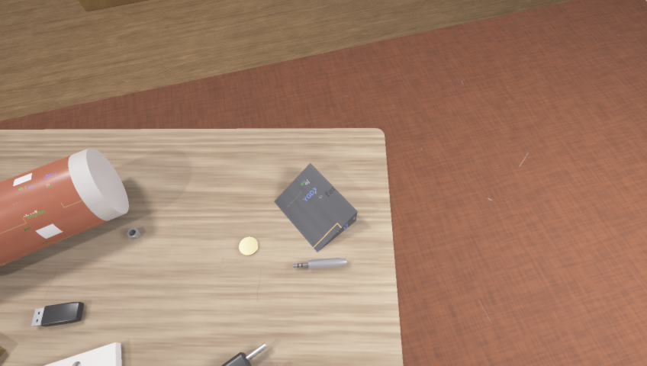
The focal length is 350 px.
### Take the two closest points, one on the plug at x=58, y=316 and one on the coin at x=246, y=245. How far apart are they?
140 millimeters

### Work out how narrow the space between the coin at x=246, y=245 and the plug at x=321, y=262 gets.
38 millimeters

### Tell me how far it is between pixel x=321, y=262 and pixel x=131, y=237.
181 millimeters

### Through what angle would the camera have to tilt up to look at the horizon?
61°

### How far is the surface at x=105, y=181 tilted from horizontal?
90°

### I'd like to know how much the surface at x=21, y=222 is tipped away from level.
48°

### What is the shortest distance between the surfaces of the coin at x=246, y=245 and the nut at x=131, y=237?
98 millimeters

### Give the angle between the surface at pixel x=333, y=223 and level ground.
25°

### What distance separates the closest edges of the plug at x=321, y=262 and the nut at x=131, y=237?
152 millimeters

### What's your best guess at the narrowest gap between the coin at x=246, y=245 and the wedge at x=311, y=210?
36 millimeters

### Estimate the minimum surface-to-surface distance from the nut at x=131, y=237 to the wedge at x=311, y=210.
130 millimeters

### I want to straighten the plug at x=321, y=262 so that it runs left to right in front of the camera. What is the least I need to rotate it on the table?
4°

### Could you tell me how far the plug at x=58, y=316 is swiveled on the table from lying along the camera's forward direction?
85°

